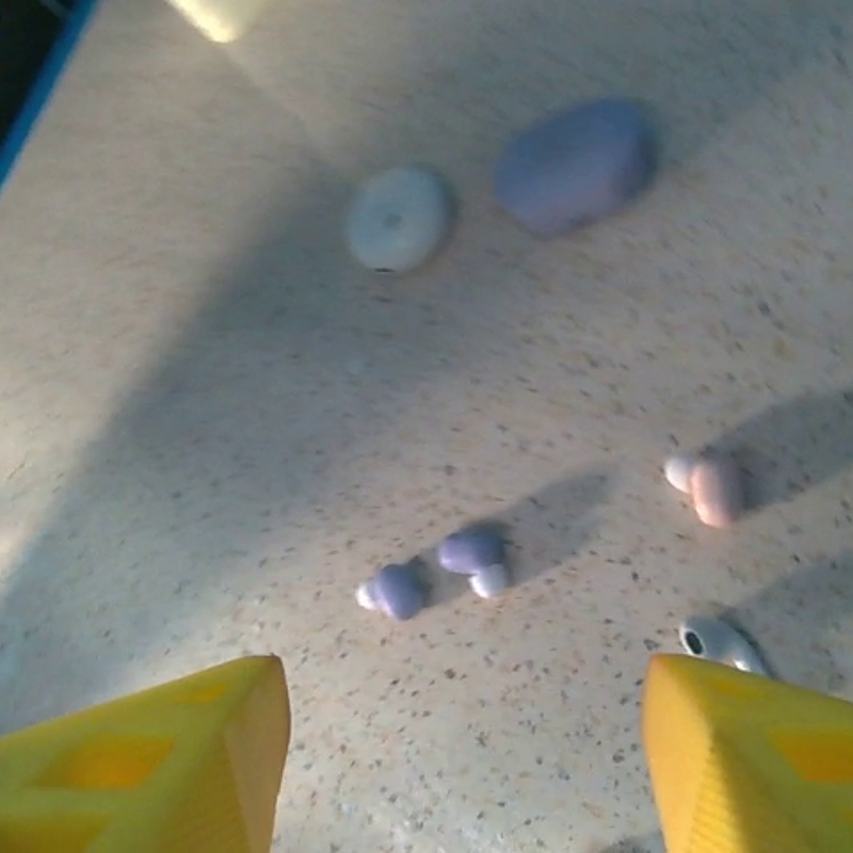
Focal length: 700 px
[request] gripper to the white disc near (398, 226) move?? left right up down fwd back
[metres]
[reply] left by 0.026 meters, up by 0.021 meters and forward by 0.234 meters
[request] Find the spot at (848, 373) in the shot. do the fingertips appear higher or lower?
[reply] lower
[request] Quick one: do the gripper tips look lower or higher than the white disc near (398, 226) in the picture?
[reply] lower
